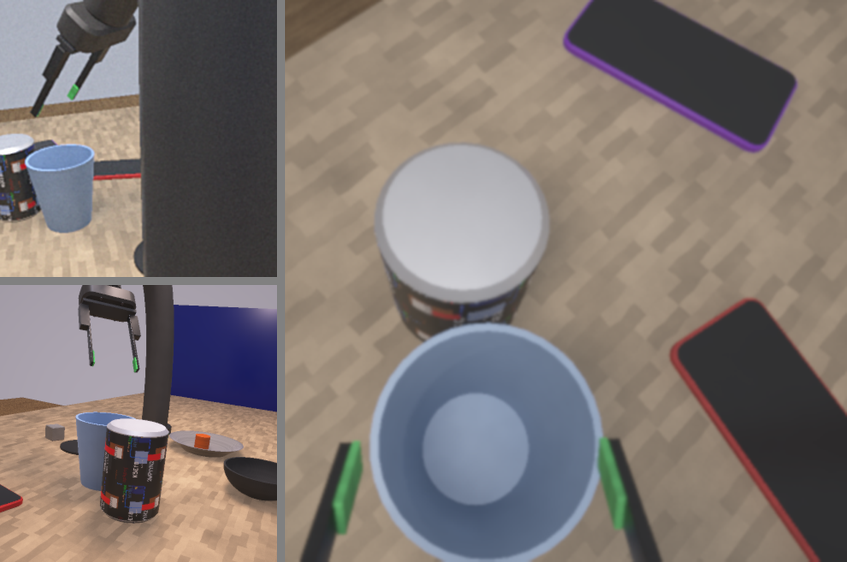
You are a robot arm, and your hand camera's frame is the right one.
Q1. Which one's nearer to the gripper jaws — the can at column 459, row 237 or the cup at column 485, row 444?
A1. can

